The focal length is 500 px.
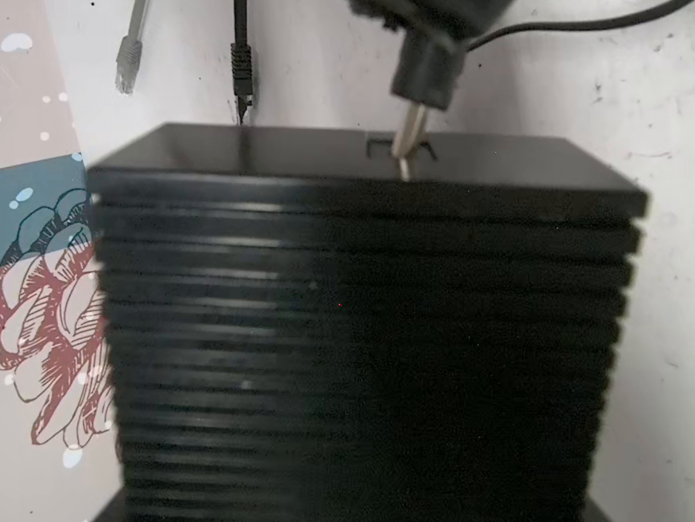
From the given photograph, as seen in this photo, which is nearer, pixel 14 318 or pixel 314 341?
pixel 314 341

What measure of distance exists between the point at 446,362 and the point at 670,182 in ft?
0.336

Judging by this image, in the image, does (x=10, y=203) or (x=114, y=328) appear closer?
(x=114, y=328)

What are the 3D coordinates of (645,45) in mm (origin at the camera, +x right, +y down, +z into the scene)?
(77, -52, 124)

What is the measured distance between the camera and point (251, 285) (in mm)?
62

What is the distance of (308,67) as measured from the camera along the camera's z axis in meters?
0.216

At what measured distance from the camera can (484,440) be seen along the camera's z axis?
0.069m

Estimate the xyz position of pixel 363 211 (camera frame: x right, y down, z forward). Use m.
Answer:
(0.002, -0.006, 0.058)

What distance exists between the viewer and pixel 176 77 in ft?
1.002

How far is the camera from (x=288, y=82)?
0.229 m

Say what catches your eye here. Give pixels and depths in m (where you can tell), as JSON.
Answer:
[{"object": "switch", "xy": [360, 330]}, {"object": "barely entered plug", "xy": [426, 76], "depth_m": 0.062}, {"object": "port", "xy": [398, 150], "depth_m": 0.065}]

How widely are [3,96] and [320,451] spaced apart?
0.557m

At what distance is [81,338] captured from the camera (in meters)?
0.531

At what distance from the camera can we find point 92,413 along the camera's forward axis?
0.540 meters

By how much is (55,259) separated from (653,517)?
529 mm

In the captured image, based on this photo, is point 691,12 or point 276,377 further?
point 691,12

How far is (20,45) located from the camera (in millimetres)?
482

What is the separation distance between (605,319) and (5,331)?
0.561 m
